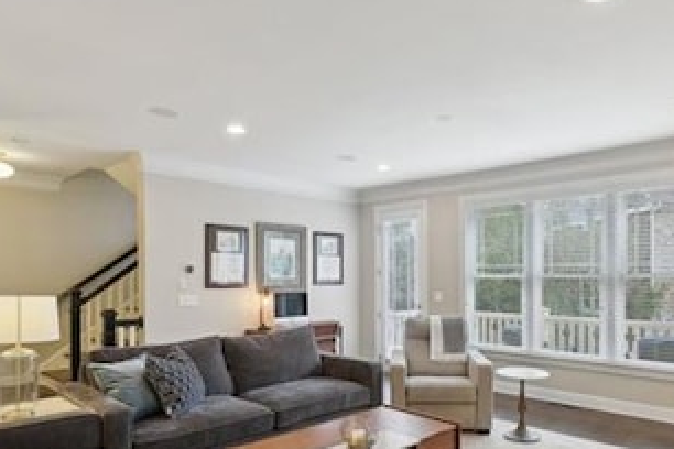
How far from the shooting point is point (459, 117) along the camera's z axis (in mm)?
3877

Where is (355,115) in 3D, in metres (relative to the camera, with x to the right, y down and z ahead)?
(0.17, -0.75, 3.91)

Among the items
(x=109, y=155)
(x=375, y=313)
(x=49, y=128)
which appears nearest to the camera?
(x=49, y=128)

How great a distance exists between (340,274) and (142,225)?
8.43 ft

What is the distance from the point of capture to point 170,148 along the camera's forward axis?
505cm

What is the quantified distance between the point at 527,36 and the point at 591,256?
3012mm

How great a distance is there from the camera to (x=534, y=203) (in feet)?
17.4

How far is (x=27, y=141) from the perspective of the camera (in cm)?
496

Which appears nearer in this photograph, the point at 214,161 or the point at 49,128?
the point at 49,128

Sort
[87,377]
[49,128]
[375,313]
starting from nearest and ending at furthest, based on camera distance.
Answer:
[87,377] → [49,128] → [375,313]

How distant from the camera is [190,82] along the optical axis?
11.2 ft

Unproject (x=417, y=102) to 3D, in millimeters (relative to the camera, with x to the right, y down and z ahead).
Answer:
(570, -786, 3578)

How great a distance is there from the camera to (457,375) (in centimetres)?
427

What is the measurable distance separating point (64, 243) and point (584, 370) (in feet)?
20.2

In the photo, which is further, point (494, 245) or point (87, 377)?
point (494, 245)

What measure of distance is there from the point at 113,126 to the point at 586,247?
4.29m

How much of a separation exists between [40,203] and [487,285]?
5294mm

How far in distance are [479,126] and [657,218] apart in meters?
1.93

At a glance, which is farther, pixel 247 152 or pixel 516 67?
pixel 247 152

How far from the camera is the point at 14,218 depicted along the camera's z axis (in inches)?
255

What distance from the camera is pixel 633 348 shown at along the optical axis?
4.41 meters

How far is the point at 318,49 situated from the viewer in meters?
2.85

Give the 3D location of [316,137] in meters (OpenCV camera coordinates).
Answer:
(-0.13, -0.68, 4.52)
